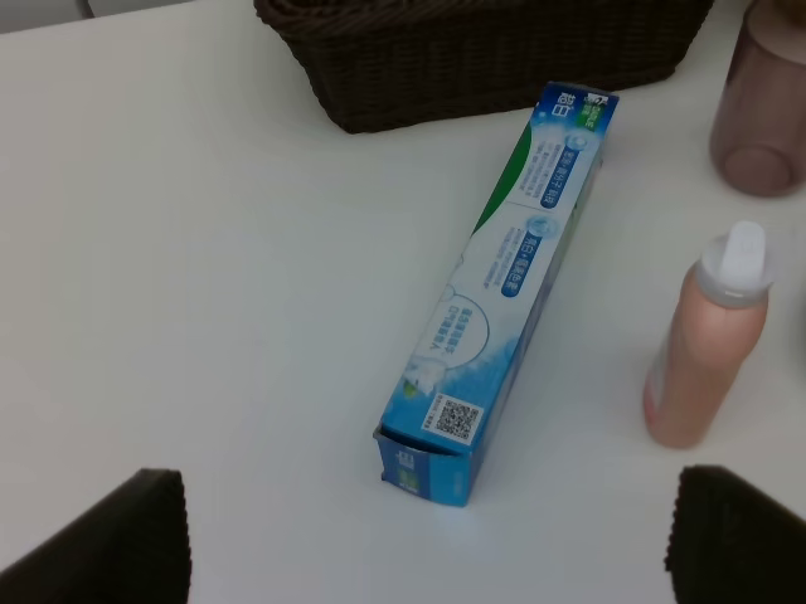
- What direction, left or right, puts the gripper in line with the cup?
- right
- Along the gripper's pointing direction, how far is the fingertip plane from the toothpaste box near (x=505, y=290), in cm? Roughly is fine.
- 22 cm
- Identify the one nearer the gripper fingertips: the dark basket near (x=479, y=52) or the pink pump bottle.
- the pink pump bottle
- How should I move, left or right, to get my gripper in line with the toothpaste box?
- right
- How far does the arm still need to advance before the fingertips are even with the cup, in cm? Roughly is fine.
- 31 cm
